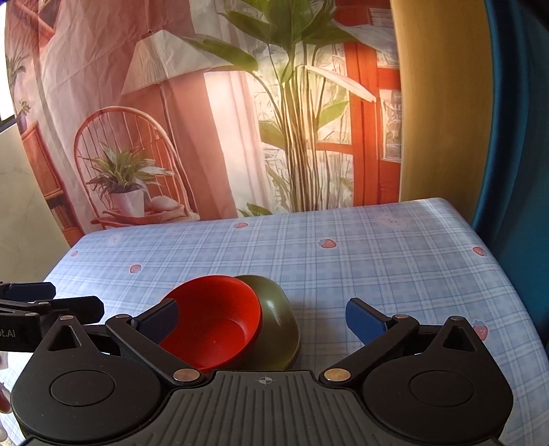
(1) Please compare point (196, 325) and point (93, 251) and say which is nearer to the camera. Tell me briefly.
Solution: That's point (196, 325).
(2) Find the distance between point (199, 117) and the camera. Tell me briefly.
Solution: Roughly 50.0 cm.
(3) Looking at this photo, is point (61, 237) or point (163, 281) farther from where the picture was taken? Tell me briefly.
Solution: It's point (61, 237).
